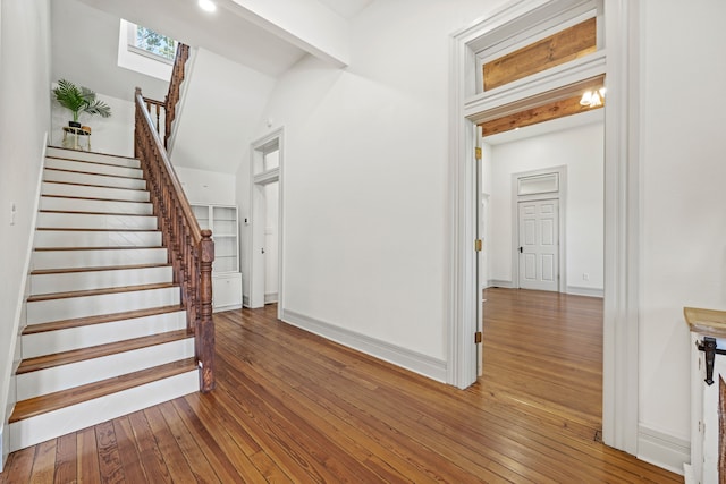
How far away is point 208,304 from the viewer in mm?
2271

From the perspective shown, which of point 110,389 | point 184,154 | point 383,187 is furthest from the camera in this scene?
point 184,154

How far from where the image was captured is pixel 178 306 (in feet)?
8.81

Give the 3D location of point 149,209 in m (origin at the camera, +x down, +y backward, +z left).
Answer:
(-0.40, -3.63, 2.60)

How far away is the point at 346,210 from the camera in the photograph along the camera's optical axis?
3273mm

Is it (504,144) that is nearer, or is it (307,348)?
(307,348)

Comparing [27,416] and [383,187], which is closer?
[27,416]

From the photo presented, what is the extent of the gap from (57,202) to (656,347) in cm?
492

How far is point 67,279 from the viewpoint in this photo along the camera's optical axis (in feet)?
7.95

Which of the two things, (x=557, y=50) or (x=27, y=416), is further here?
(x=557, y=50)

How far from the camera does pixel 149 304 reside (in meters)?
2.59

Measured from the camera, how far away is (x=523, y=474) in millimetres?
1442

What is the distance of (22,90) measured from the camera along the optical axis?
2.02 metres

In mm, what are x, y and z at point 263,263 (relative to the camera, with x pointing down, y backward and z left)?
(356, -4938, 1641)

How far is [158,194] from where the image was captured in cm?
343

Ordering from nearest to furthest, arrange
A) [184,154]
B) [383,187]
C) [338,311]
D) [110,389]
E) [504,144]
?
1. [110,389]
2. [383,187]
3. [338,311]
4. [184,154]
5. [504,144]

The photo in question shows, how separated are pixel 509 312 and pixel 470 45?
12.1 feet

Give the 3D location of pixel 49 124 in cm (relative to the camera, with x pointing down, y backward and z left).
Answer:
(-160, -404, 425)

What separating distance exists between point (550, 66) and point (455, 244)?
4.54 feet

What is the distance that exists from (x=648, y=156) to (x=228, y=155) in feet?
17.0

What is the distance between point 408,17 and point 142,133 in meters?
3.82

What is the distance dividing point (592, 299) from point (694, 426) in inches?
187

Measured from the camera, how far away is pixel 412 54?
262cm
